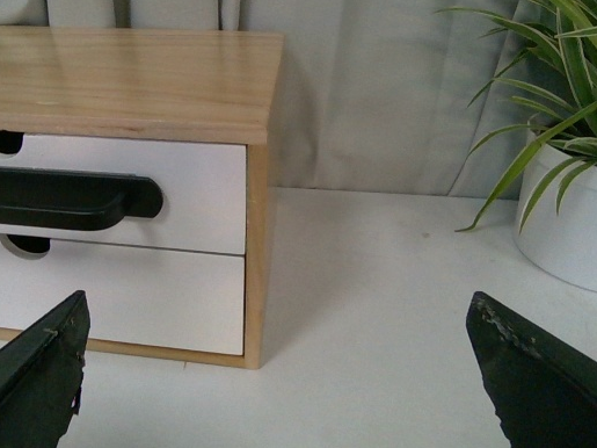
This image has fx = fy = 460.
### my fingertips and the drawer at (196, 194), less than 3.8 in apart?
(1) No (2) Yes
1

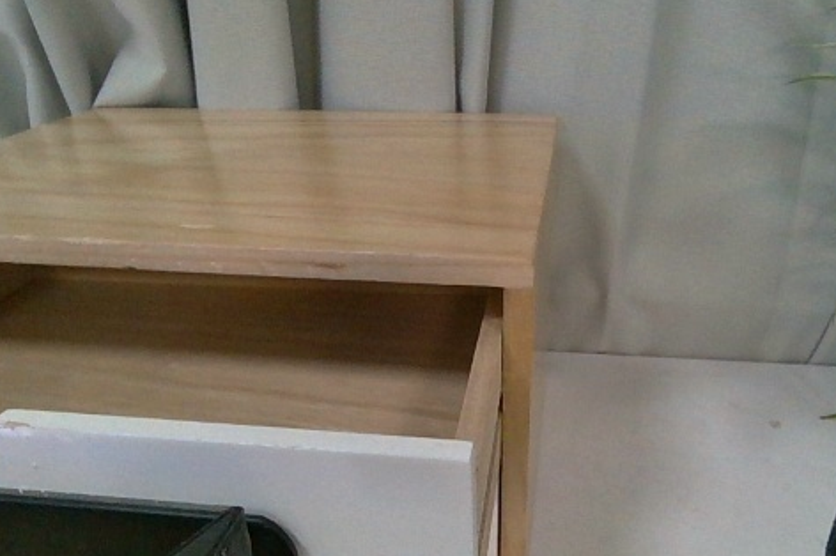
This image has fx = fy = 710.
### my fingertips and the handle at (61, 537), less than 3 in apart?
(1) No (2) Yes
1

